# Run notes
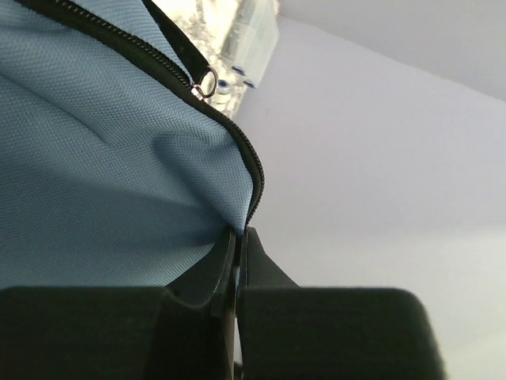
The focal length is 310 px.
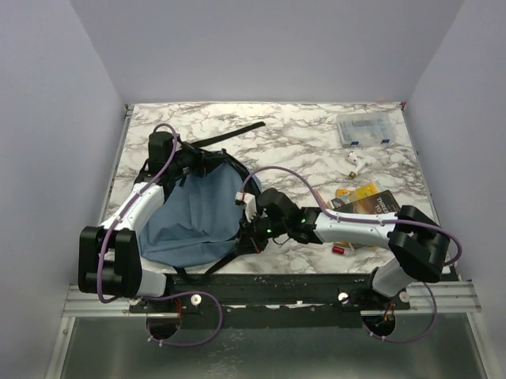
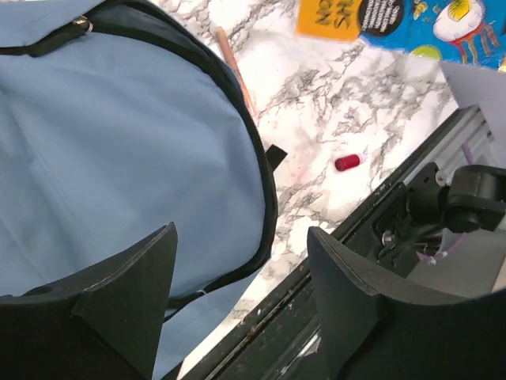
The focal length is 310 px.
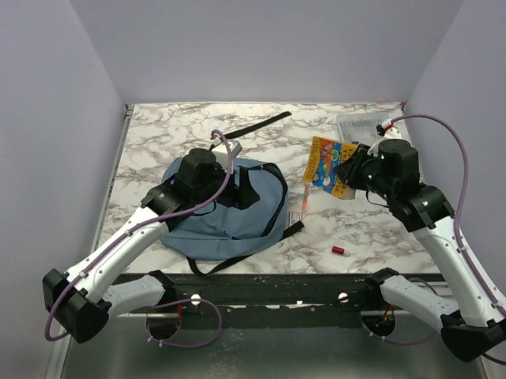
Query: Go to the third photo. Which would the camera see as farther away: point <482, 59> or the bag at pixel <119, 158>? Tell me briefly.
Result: Farther: the bag at pixel <119, 158>
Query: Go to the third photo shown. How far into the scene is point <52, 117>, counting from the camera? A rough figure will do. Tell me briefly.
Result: Around 244 mm.
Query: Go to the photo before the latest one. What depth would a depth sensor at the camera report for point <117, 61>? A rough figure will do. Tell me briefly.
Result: Approximately 268 mm.
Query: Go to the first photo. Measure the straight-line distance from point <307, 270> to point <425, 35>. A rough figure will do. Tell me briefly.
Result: Somewhere around 633 mm.
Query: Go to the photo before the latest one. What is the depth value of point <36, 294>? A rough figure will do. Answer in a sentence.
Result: That's 70 mm.
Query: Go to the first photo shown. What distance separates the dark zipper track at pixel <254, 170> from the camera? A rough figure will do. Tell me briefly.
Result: Looks like 132 mm.
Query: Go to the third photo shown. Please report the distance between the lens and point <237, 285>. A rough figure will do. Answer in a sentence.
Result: That's 287 mm.
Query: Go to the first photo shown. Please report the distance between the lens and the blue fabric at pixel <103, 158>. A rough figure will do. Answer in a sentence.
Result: That's 132 mm.
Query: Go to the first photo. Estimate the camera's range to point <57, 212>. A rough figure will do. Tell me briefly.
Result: 136 mm.
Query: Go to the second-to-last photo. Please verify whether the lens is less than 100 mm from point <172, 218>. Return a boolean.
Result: False
